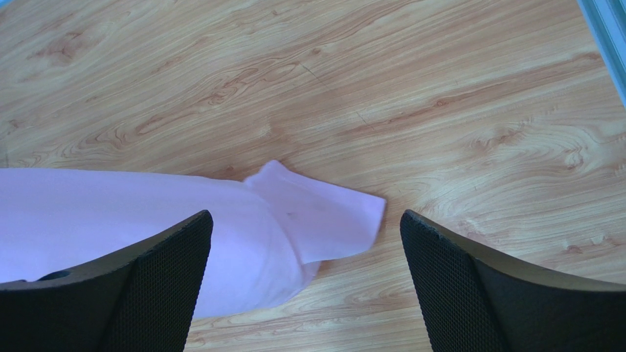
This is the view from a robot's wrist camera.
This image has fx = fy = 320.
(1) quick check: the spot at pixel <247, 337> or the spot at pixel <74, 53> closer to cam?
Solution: spot at pixel <247, 337>
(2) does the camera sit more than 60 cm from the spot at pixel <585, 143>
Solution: No.
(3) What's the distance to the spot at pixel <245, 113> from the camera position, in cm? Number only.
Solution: 41
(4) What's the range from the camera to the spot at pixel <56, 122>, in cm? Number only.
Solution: 52
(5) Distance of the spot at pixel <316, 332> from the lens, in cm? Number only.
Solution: 35
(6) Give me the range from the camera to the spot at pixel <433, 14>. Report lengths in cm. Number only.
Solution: 35
